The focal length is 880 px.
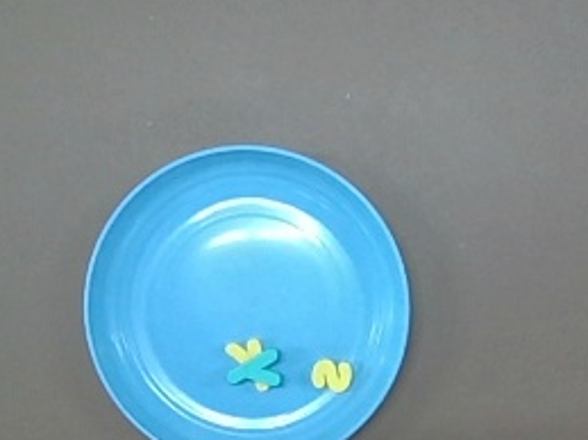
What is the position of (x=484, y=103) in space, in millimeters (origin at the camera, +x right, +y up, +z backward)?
(119, 72, -550)

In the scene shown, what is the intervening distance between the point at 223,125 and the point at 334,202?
0.09 meters

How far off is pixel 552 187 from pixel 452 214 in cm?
6.4

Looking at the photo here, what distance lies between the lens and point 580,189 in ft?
1.78

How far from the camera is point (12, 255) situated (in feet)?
1.87

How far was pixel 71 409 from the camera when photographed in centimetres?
56.1

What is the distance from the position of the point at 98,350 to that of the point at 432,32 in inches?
11.12

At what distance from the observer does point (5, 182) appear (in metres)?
0.57

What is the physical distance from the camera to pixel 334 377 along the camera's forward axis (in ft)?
1.76

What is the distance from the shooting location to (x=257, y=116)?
56.1 cm

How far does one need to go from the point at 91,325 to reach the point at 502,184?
26.7cm

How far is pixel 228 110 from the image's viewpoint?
0.56 metres

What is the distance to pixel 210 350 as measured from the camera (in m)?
0.55

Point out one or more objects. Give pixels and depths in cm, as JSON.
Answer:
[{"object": "round sky-blue plate", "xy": [169, 243], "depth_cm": 55.3}]

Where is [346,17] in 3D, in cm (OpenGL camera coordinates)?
(3.3, 12.4, -55.9)
